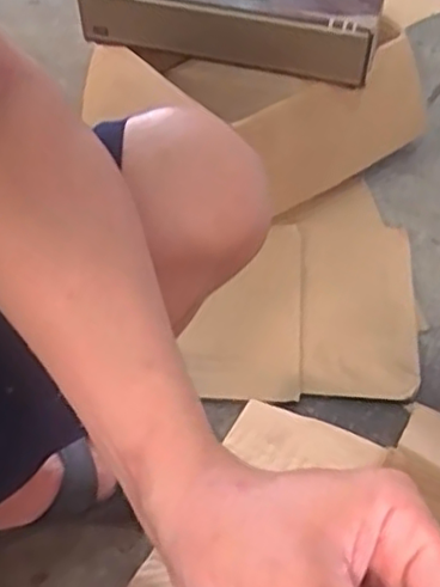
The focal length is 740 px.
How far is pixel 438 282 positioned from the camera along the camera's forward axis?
3.035ft

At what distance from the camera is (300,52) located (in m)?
0.93

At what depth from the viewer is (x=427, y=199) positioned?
1024 mm

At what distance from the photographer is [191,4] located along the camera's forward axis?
95.2cm

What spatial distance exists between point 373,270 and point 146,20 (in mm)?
437

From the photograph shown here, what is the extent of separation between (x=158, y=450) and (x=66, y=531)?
0.49m

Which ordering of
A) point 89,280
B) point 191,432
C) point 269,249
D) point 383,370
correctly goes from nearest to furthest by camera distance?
1. point 191,432
2. point 89,280
3. point 383,370
4. point 269,249

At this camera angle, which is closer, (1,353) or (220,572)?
(220,572)

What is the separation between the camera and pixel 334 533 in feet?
0.85

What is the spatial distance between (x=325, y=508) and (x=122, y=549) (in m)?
0.51

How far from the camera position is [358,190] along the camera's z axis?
1002 mm

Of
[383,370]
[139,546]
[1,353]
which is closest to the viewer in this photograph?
[1,353]

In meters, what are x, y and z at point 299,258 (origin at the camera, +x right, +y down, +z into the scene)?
(0.101, -0.044, 0.939)

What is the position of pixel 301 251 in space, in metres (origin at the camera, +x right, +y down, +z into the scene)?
(0.105, -0.053, 0.945)

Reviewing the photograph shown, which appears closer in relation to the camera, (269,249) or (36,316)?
(36,316)

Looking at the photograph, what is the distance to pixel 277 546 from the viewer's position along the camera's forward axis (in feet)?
0.83

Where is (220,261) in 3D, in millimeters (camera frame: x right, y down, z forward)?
(0, -19, 441)

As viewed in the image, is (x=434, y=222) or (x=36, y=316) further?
(x=434, y=222)

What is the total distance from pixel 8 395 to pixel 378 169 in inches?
27.10

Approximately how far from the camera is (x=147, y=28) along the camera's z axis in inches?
38.08

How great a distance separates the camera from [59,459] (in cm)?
69.0

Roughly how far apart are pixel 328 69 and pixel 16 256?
66.9 centimetres

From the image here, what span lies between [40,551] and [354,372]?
15.16 inches
